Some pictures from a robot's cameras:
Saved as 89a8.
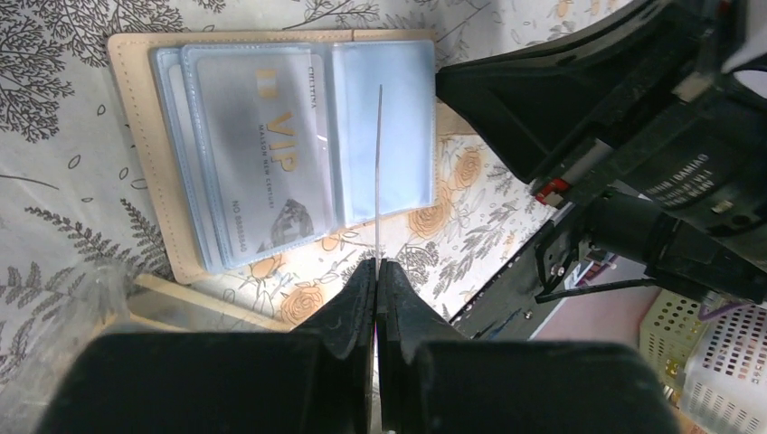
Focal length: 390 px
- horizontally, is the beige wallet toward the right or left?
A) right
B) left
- B
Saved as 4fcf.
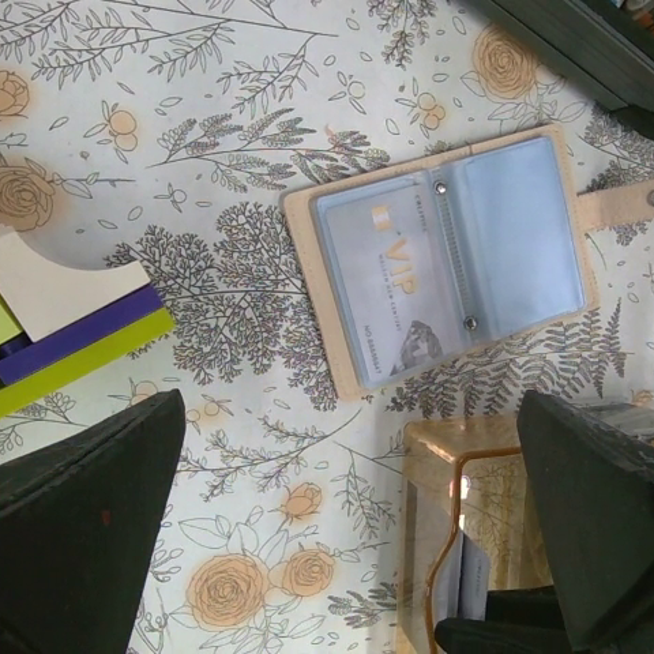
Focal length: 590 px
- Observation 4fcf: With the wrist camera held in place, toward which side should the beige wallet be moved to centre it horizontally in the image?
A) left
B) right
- A
